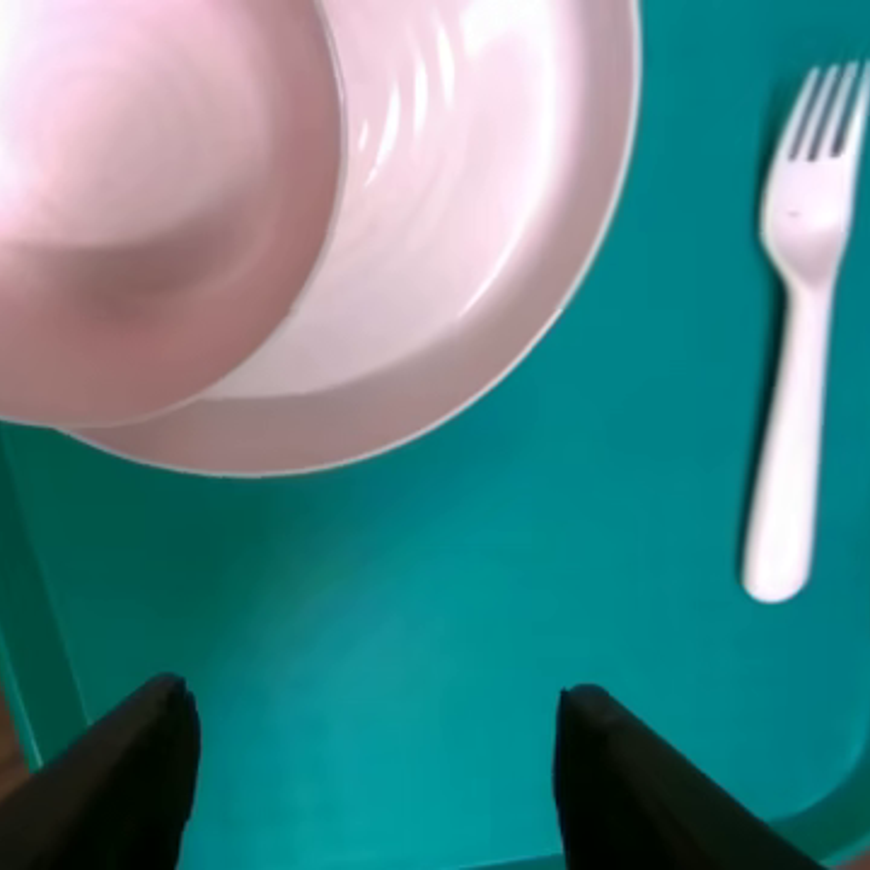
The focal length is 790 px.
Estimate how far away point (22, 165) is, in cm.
19.1
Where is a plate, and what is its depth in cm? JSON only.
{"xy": [426, 267], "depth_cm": 21.0}
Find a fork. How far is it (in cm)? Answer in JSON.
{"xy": [793, 363], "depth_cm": 22.2}
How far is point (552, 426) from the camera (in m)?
0.23
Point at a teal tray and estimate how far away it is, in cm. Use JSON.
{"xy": [402, 581], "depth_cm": 24.8}
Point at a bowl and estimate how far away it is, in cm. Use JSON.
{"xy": [30, 206], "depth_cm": 19.5}
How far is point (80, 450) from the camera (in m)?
0.23
